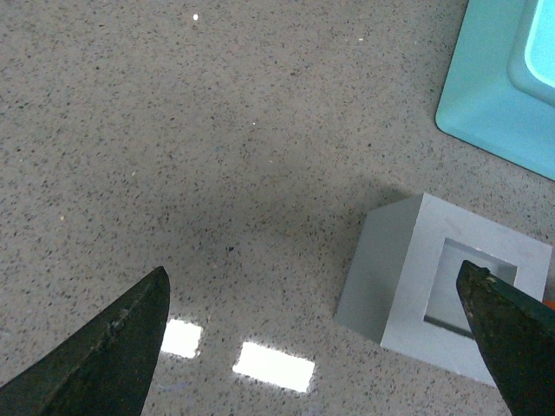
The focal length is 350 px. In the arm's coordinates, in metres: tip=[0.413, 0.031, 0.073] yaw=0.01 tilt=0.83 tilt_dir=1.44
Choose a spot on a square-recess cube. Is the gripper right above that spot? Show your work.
Square-recess cube: at (400, 301)
Where the gripper would land: (254, 300)
Gap right in the picture ≈ 0.071 m
Gap up in the picture ≈ -0.003 m
Picture right, in the arm's axes = (cos(yaw), sin(yaw)) = (cos(0.01), sin(0.01)) = (1.000, 0.010)
Picture up, in the arm's axes = (-sin(yaw), cos(yaw)) = (-0.010, 1.000)
Move = gap right * picture right + gap up * picture up = 0.071 * (1.000, 0.010) + (-0.003) * (-0.010, 1.000) = (0.071, -0.002) m
New position = tip + move = (0.413, 0.031) + (0.071, -0.002) = (0.484, 0.029) m
Distance to move = sqrt(0.071^2 + (-0.002)^2) = 0.071 m
Lined up (within 0.02 m)? 0.071 >= 0.02, so no
